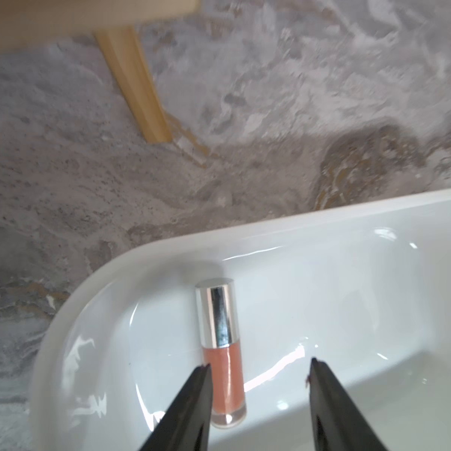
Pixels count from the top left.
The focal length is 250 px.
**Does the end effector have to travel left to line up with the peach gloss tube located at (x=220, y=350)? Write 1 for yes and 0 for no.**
1

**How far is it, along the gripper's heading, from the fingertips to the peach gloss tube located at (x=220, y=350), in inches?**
1.2 in.

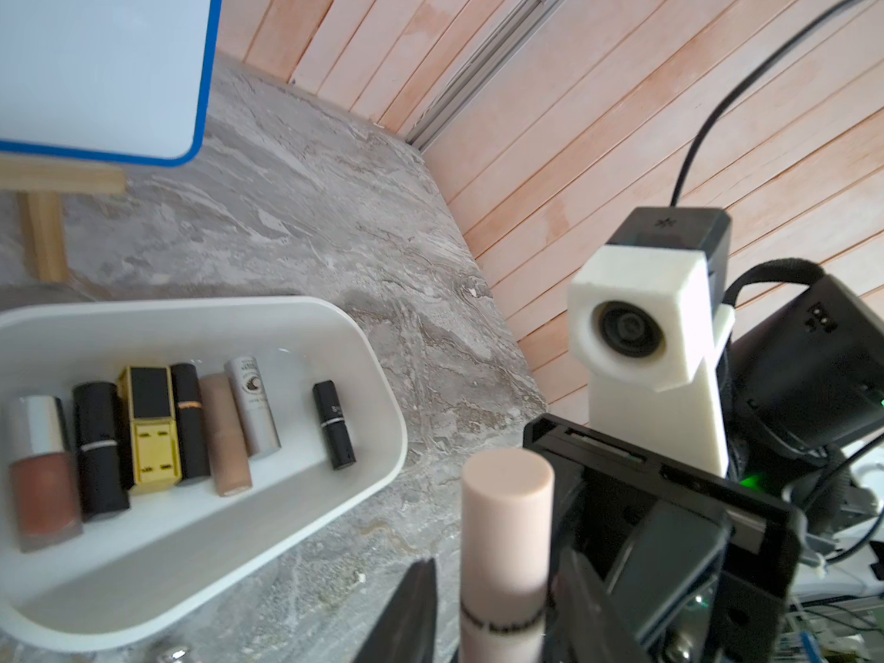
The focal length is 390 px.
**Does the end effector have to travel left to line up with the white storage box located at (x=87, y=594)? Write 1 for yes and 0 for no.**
1

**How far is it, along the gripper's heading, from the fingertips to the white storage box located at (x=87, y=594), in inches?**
2.8 in.

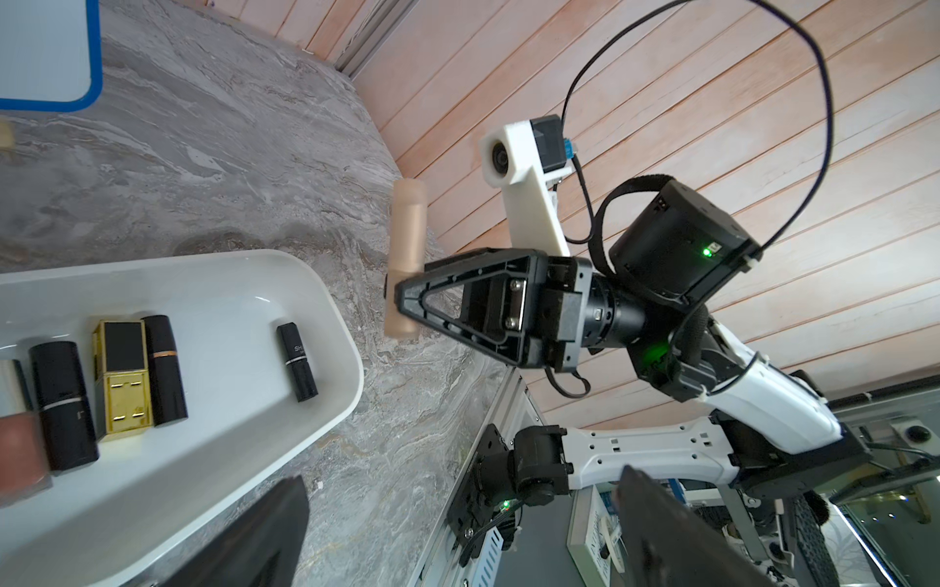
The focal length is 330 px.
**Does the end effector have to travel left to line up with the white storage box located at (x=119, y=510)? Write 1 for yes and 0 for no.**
1

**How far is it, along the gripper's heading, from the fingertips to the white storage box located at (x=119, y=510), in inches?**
2.8 in.

